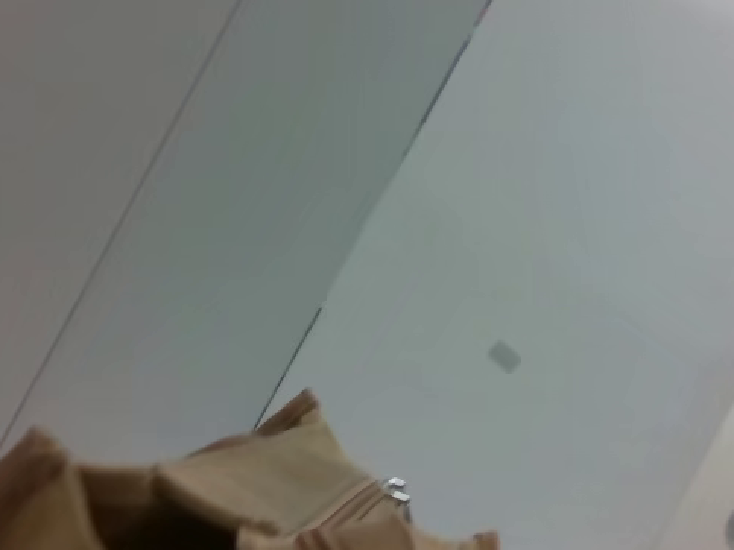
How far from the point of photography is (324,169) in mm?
838

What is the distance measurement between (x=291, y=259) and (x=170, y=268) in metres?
0.189

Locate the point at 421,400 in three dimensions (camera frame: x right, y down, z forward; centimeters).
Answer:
(5.6, 12.8, 95.3)

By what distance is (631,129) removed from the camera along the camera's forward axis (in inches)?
36.35

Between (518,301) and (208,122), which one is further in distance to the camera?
(518,301)

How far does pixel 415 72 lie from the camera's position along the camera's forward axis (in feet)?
2.957

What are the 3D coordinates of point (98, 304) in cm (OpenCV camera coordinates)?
(-18.8, 2.1, 64.0)

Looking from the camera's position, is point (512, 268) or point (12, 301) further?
point (512, 268)

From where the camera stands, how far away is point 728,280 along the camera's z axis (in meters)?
0.888

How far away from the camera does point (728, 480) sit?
1.041 m

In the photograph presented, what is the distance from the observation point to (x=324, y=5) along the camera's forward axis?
70.2cm

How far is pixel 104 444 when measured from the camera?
74.2cm

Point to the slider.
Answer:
(398,494)

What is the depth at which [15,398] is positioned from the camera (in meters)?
0.615

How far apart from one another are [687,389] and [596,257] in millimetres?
148

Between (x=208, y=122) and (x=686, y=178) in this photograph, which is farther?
(x=686, y=178)

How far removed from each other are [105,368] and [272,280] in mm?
210

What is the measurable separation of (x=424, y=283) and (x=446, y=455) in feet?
0.574
